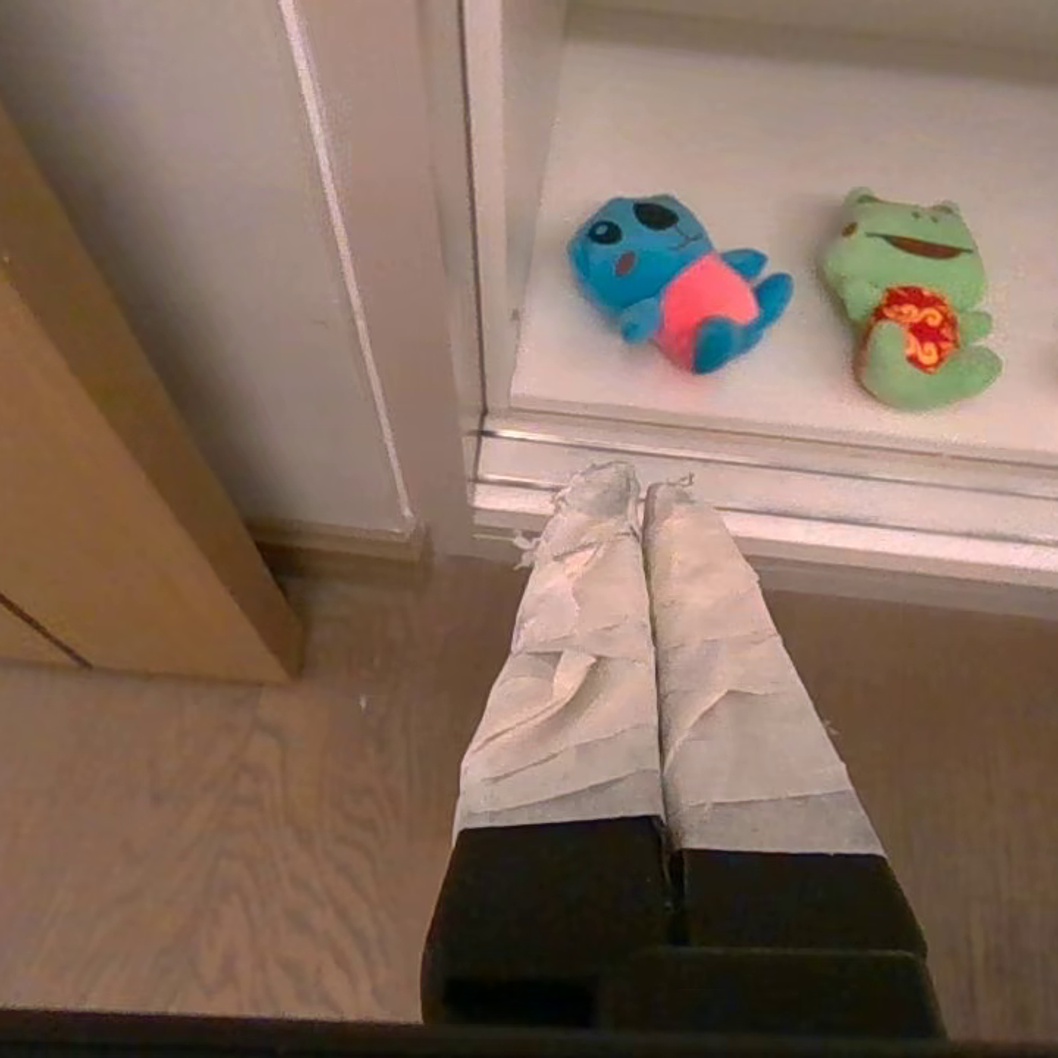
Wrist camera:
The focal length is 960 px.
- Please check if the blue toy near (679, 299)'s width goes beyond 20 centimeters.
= no
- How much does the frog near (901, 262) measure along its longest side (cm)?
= 17.8
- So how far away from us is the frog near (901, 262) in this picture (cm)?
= 75.8
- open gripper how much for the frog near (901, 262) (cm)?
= 11.5
